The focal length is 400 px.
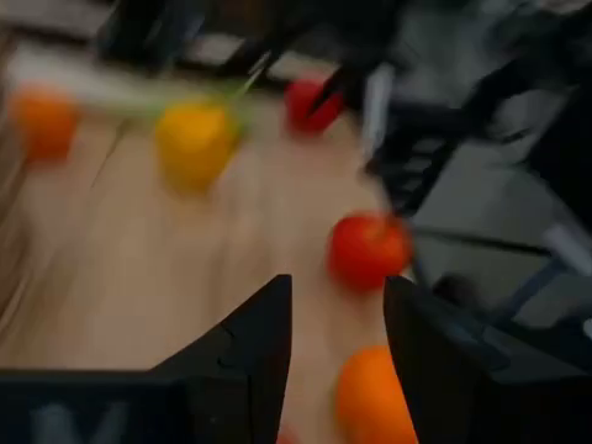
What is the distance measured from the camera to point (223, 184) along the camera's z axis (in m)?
0.464

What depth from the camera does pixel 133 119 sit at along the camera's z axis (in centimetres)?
51.0

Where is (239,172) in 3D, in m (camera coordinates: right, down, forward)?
(-0.068, -0.061, 0.491)

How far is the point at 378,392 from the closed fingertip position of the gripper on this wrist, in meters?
0.182

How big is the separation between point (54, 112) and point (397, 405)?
0.403 meters

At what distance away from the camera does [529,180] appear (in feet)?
8.688

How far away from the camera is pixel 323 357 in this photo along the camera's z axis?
333mm

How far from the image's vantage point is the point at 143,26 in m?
0.587

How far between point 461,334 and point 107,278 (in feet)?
1.066

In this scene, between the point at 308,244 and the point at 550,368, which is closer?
the point at 550,368

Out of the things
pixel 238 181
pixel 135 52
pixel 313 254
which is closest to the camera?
pixel 313 254

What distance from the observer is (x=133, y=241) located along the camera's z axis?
37.0cm

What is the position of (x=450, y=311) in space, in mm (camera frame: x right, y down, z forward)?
(32, 18, 80)

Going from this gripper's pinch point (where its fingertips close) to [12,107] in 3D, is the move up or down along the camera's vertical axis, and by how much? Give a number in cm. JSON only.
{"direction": "up", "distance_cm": 8.3}

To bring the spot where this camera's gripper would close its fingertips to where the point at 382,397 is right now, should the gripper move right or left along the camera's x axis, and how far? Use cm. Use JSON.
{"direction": "right", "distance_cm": 4.4}

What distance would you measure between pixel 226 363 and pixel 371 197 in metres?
0.482

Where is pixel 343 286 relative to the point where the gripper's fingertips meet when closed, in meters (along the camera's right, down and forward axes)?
(0.034, 0.044, 0.288)

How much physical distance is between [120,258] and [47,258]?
55 millimetres

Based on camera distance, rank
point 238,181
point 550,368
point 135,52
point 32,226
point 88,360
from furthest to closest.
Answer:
1. point 135,52
2. point 238,181
3. point 32,226
4. point 88,360
5. point 550,368

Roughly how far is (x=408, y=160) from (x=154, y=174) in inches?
19.46

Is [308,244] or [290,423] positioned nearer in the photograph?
[290,423]

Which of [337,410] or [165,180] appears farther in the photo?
[165,180]

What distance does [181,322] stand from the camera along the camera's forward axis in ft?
1.059

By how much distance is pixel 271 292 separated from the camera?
0.091m

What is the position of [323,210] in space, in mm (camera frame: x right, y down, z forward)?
(33, -14, 479)

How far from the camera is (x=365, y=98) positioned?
0.656 meters

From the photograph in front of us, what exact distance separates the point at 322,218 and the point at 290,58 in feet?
1.545
